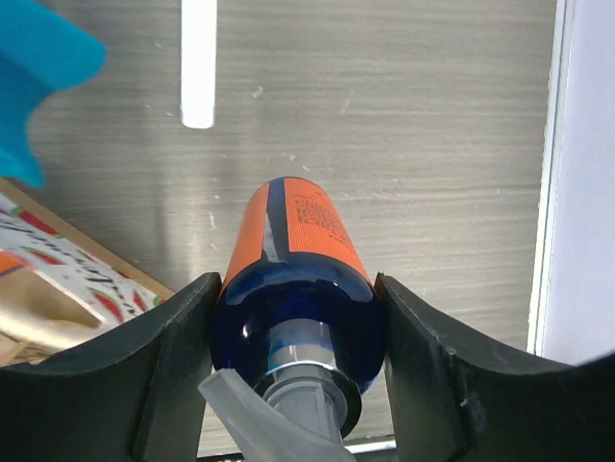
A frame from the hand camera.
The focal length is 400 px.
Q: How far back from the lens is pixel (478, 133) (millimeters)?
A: About 448 millimeters.
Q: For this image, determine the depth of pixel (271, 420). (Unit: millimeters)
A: The camera is 85 millimeters from pixel (271, 420).
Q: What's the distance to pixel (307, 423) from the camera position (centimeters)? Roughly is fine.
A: 9 centimeters from the camera.
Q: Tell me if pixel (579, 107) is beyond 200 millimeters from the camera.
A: Yes
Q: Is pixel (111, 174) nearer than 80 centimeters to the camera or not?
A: Yes
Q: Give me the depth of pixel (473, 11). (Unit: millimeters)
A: It's 427 millimeters away.
